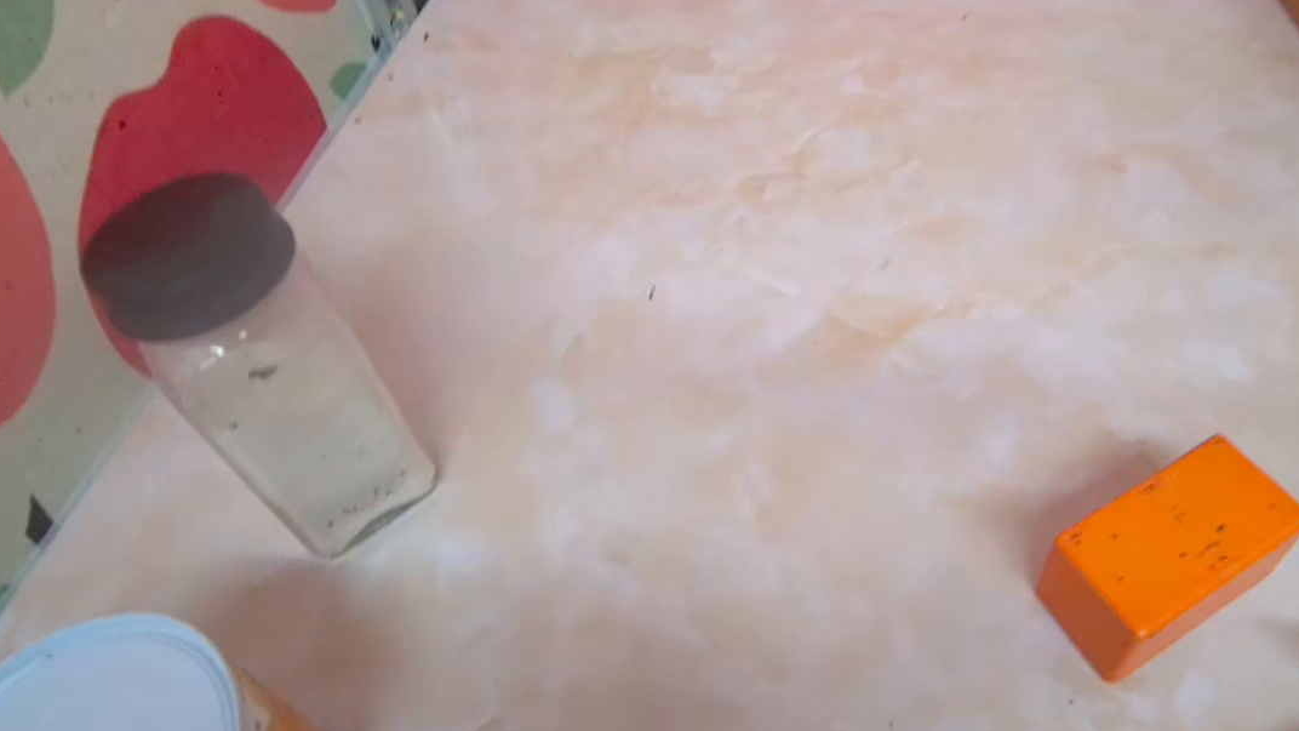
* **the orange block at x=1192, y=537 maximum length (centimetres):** 6.4
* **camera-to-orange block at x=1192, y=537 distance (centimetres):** 20.3
